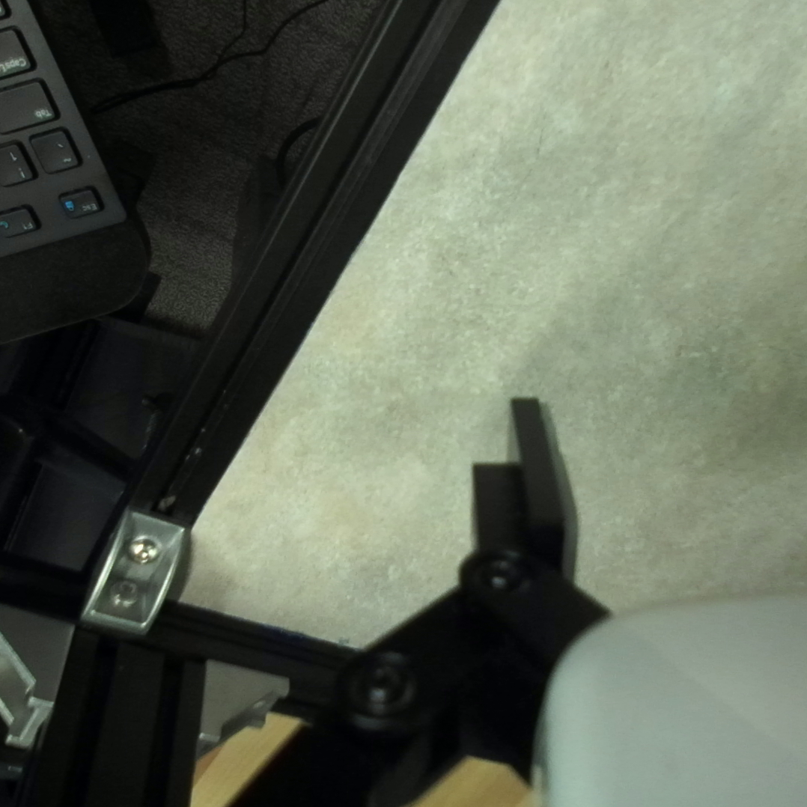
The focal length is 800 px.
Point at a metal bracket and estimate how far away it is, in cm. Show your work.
Position in the image: (132, 579)
Endpoints: (114, 630), (156, 517)
Span in the image = √((156 - 114)² + (630 - 517)²) = 121 px
True span ≈ 3.4 cm
Depth = focal length · true span / span in the image = 800 · 3.4 / 121 = 22.5 cm
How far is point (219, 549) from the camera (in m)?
0.249
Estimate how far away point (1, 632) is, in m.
0.216
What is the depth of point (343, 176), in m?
0.195
